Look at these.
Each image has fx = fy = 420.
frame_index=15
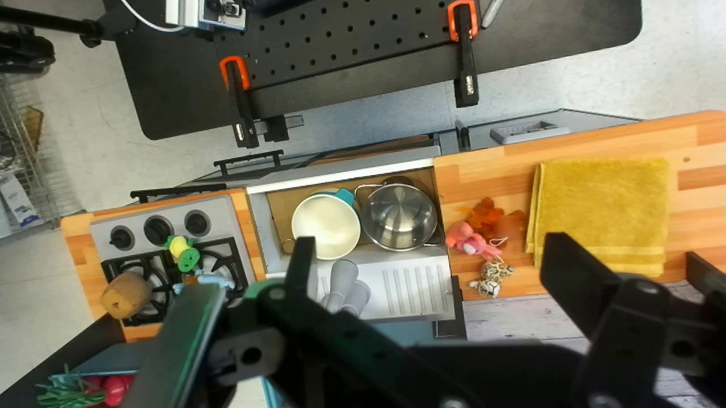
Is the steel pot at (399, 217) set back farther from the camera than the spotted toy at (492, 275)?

yes

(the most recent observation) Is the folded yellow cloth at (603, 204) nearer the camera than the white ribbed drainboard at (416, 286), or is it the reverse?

the folded yellow cloth

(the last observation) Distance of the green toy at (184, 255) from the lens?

around 71.1 cm

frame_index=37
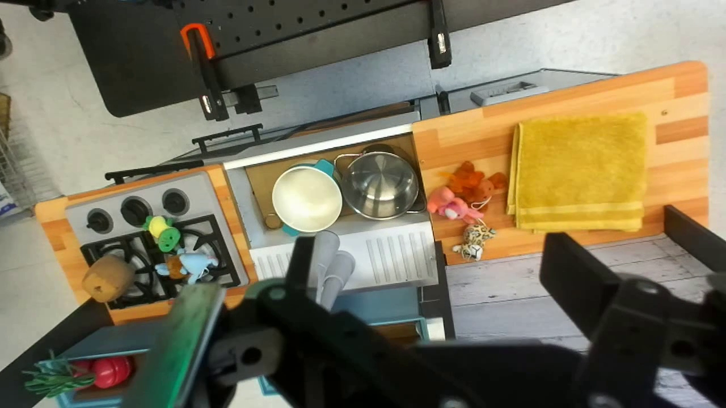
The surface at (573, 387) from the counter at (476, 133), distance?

around 58.6 cm

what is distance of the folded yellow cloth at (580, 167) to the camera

around 59.9 cm

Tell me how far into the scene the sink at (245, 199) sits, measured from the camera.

around 75.1 cm

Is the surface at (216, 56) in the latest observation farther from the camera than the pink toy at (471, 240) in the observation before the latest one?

no

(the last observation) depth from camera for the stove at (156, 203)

around 72.4 cm

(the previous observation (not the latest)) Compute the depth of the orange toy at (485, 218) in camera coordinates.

around 63.2 cm

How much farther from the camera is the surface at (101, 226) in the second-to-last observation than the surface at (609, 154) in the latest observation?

17.7 cm

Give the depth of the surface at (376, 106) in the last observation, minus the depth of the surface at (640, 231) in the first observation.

60.3 cm

